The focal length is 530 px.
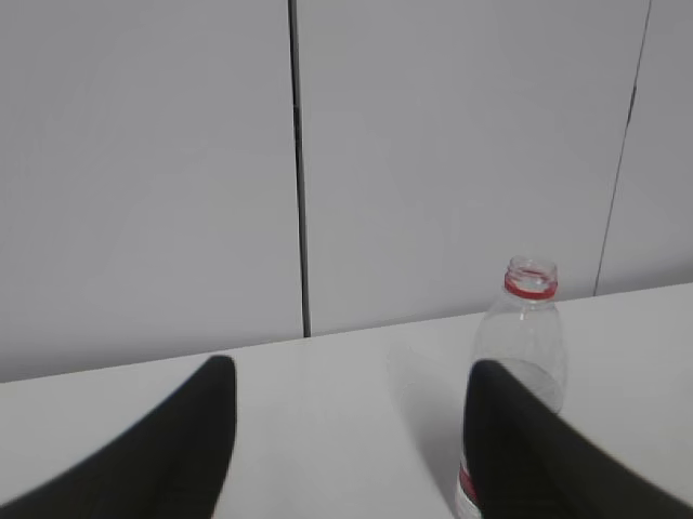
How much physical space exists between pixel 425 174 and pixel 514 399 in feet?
1.698

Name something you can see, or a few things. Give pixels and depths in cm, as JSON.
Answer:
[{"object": "bottle", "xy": [526, 334], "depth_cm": 33.4}]

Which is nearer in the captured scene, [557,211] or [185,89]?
[185,89]

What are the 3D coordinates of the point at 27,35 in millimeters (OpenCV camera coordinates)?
(-272, -177, 458)

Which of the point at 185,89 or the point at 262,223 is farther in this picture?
the point at 262,223

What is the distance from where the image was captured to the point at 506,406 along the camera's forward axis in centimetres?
9.5

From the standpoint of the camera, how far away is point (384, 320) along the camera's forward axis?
2.201ft

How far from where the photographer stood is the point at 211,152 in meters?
0.536

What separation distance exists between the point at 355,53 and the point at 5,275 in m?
0.415

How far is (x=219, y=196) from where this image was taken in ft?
1.827

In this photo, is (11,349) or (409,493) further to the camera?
(11,349)

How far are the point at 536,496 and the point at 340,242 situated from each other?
0.532 metres

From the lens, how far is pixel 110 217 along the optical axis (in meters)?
0.541

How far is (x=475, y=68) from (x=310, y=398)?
0.383m

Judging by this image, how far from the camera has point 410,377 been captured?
22.40 inches

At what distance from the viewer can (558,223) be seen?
26.43 inches

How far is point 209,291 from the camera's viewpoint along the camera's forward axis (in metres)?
0.601

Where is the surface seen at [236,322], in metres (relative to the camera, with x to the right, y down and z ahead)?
(-0.129, 0.095, 0.626)
